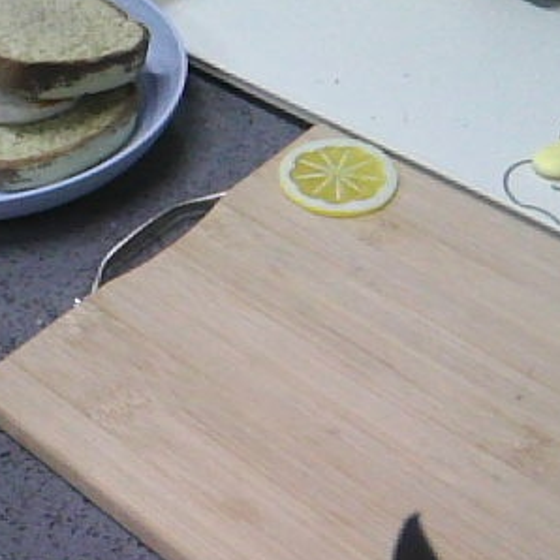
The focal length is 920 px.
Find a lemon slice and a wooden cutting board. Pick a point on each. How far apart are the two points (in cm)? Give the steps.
Lemon slice: at (339, 177), depth ≈ 45.3 cm
Wooden cutting board: at (301, 382), depth ≈ 37.6 cm
Offset across the image ≈ 10.3 cm
Depth offset = 45.3 - 37.6 = 7.7 cm
Straight-line distance = sqrt(offset across the image^2 + depth offset^2) = sqrt(10.3^2 + 7.7^2) = 12.9 cm
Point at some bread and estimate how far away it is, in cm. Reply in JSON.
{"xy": [8, 158], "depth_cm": 45.5}
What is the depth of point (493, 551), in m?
0.33
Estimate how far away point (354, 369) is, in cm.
38.1
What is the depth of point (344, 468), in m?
0.35
